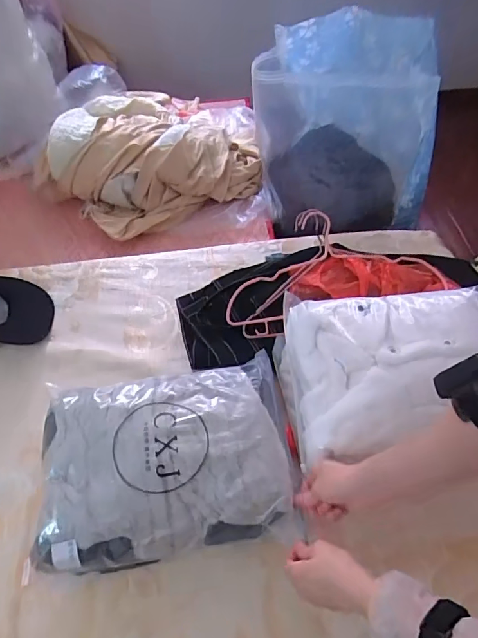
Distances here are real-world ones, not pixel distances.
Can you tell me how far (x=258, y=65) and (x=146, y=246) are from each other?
54.5cm

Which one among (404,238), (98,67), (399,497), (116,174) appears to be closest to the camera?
(399,497)

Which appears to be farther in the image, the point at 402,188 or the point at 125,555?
the point at 402,188

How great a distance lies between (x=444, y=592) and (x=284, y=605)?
0.236 meters

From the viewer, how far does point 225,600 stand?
65.4 centimetres

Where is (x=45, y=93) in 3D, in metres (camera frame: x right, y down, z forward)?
(-0.643, -0.752, 1.438)

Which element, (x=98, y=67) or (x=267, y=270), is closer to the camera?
(x=267, y=270)

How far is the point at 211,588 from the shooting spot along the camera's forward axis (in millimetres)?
664

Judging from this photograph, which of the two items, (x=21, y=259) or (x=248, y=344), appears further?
(x=21, y=259)

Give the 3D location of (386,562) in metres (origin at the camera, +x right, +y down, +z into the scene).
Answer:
(0.227, 0.373, 0.654)

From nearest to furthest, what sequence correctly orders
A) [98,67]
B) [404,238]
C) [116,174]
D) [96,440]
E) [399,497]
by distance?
[399,497] < [96,440] < [404,238] < [116,174] < [98,67]

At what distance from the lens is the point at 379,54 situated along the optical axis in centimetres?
115.1

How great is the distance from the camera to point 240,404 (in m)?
0.653

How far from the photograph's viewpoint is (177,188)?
3.942 ft

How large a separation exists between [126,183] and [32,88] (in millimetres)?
577

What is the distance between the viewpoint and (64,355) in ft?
2.878

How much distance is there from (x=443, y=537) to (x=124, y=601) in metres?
0.504

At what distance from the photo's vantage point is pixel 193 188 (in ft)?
3.990

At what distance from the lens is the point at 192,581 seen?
0.664 meters

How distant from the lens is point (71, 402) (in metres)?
0.660

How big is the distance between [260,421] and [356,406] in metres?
0.148

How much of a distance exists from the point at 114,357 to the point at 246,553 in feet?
1.446

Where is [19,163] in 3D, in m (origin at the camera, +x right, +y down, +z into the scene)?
(-0.747, -0.529, 1.479)
